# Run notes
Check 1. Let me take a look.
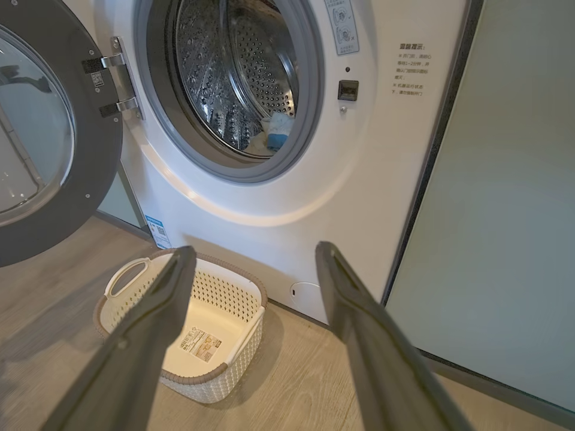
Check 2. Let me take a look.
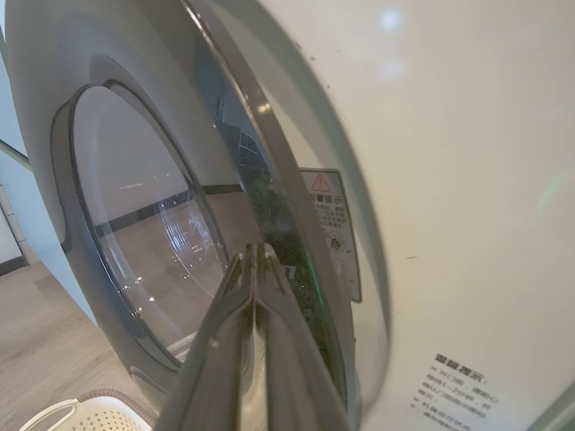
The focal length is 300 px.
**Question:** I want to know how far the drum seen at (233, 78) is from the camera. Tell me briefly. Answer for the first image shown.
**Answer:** Maybe 66.2 cm.

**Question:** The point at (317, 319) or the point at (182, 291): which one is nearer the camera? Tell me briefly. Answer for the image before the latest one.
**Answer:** The point at (182, 291) is nearer.

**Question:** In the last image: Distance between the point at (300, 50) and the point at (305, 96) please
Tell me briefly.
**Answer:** 1.6 cm or so.

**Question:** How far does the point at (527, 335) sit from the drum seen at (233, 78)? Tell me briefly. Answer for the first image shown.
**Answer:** They're about 69.5 cm apart.

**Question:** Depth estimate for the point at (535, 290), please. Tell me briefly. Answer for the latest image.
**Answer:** 10.0 cm.

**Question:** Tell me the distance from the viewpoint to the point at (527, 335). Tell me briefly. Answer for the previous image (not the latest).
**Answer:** I'd say 41.0 cm.

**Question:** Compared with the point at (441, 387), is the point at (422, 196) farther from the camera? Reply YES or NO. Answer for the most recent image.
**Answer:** NO

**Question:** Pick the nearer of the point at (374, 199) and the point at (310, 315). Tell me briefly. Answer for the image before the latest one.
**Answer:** Pretty sure it's the point at (374, 199).

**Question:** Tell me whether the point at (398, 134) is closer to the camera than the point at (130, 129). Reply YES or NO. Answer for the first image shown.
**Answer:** YES

